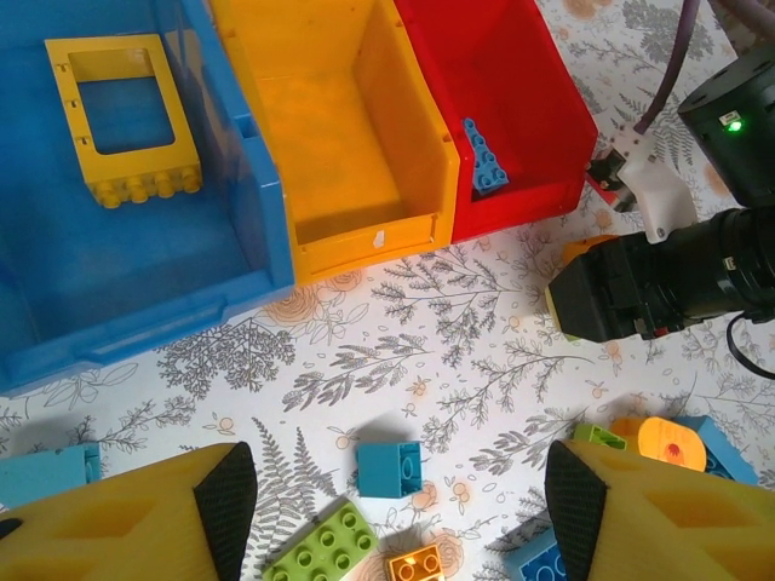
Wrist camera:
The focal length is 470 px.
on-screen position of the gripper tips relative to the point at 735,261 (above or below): Below.
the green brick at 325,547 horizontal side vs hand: Left.
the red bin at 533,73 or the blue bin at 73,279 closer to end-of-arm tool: The blue bin.
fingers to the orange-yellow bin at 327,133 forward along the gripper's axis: 12.1 inches.
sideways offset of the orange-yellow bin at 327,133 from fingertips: 2.0 inches to the left.
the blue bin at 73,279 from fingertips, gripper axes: 7.6 inches to the left, 1.7 inches down, 7.2 inches forward.
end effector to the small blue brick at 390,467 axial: 5.5 inches.
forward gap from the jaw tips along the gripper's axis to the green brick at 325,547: 4.4 inches.
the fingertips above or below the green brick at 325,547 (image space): Above.
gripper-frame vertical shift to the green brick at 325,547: 7.1 inches down.
